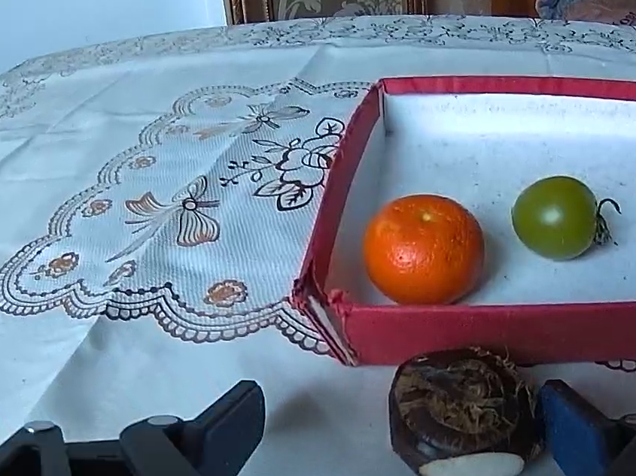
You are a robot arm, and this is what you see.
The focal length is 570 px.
(1) To set a sponge in the same half of the image as the orange fruit at <422, 245>, should the robot put it in the right or left half?
A. right B. left
Solution: A
(2) If I put my fingers on the left side of the green tomato at <556, 214>, from the camera's view, are they between the green tomato at <556, 214> and the orange fruit at <422, 245>?
A. yes B. no
Solution: A
